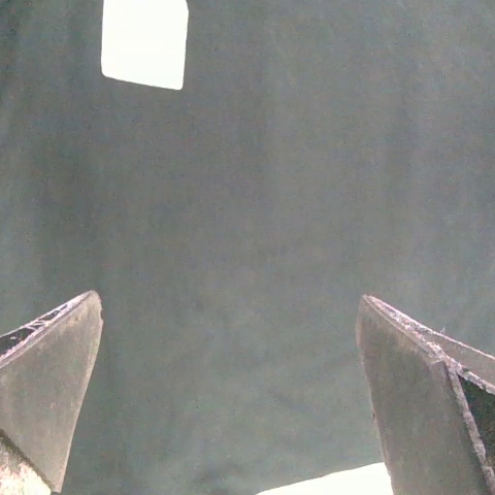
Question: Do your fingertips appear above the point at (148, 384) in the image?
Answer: Yes.

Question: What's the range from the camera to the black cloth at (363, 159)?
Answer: That's 343 mm.

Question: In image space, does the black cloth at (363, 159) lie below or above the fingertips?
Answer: In the image, the black cloth at (363, 159) is above the fingertips.

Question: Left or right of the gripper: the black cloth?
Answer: The answer is right.

